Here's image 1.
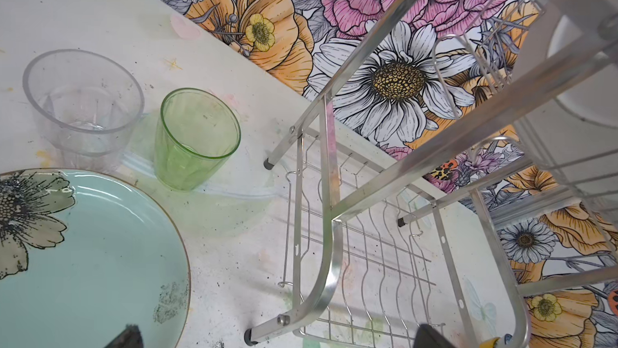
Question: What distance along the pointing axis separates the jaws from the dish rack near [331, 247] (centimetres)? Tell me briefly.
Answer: Around 11.2 cm forward.

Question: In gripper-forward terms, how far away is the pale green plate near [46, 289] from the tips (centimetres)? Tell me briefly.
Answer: About 10.5 cm, forward only.

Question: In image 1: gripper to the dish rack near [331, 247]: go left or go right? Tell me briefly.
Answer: Right for the dish rack near [331, 247].

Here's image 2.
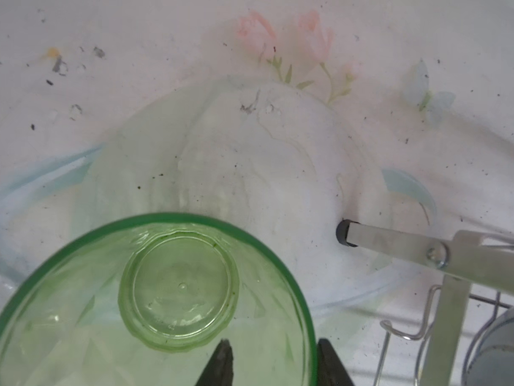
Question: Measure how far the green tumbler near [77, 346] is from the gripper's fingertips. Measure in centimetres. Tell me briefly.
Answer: Estimated at 11.7 cm.

